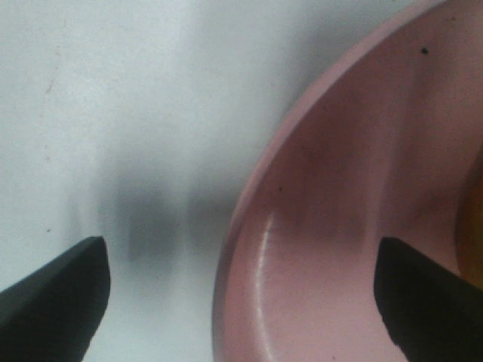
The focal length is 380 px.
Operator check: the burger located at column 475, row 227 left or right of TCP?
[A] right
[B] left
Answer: A
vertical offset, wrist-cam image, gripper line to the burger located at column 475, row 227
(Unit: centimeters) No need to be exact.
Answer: up by 1 cm
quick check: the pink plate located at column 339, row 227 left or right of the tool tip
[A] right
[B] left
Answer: A
